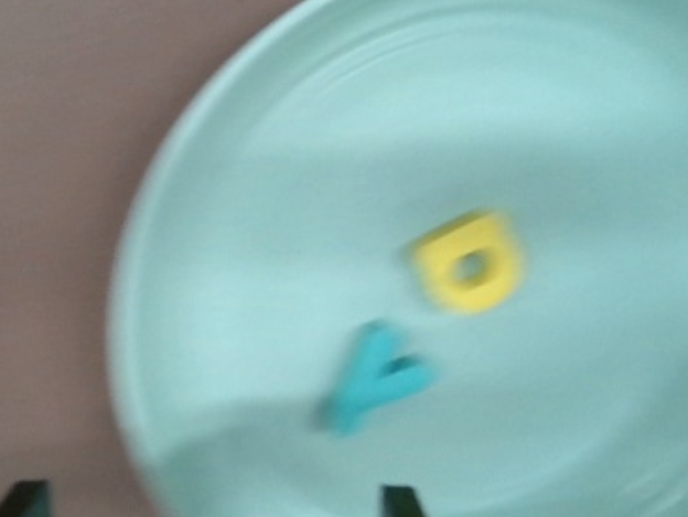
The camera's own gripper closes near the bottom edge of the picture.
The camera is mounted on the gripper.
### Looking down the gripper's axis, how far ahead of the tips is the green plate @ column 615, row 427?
5.5 cm

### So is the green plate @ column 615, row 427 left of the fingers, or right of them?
right

